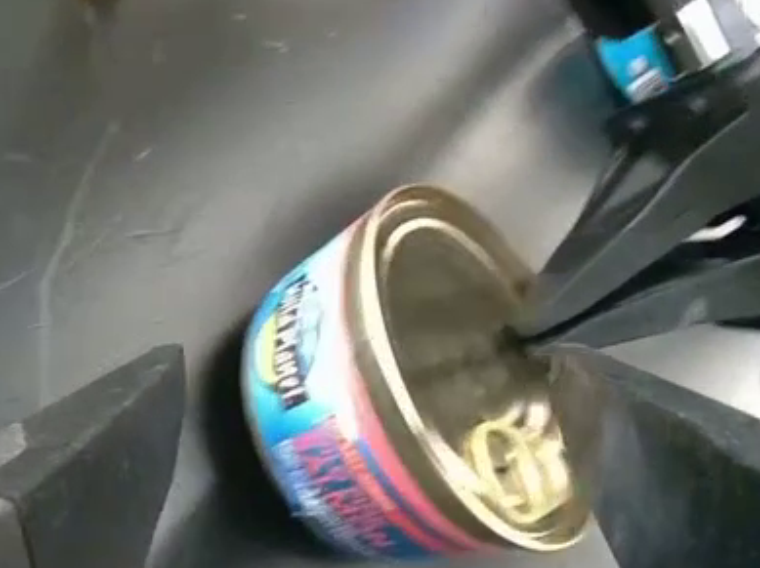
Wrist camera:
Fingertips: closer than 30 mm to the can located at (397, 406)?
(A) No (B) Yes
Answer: (B) Yes
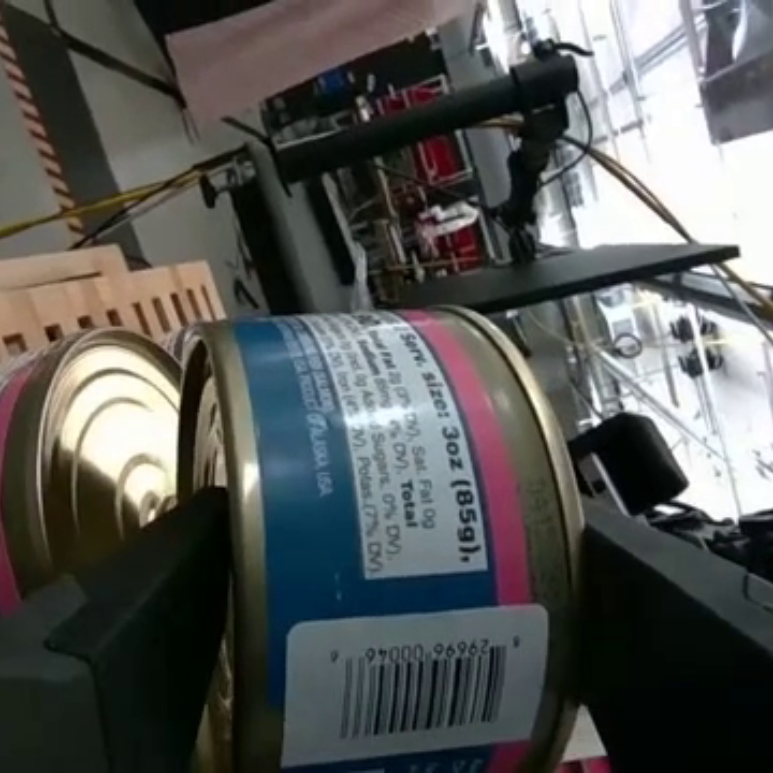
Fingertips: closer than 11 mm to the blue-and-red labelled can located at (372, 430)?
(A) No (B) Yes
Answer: (A) No
